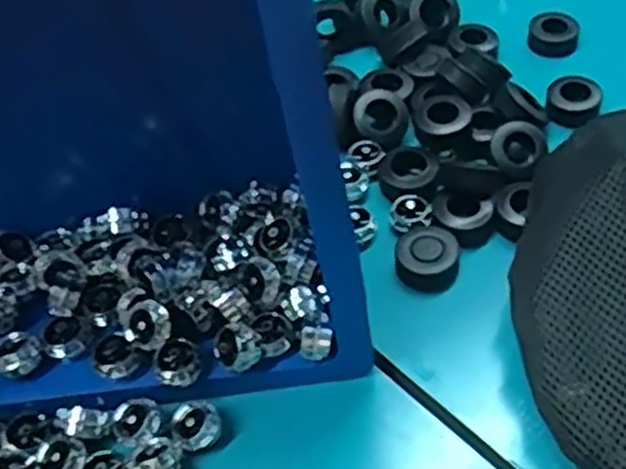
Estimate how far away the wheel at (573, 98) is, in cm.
53.1
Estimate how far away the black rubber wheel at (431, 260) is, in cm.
46.0
